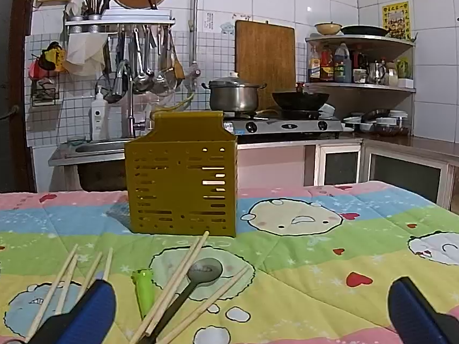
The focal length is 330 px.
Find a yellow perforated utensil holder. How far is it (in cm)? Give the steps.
Pixel: (182, 168)
Edges: (126, 173), (236, 173)
Size in the image = 236 - 126 = 110 px
Physical size ≈ 15.1 cm
Depth = focal length · physical size / size in the image = 330 · 15.1 / 110 = 45.3 cm
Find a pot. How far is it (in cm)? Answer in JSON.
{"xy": [232, 93], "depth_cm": 152.7}
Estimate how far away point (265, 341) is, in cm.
23.3
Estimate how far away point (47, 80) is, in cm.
131.8
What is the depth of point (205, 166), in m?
0.427
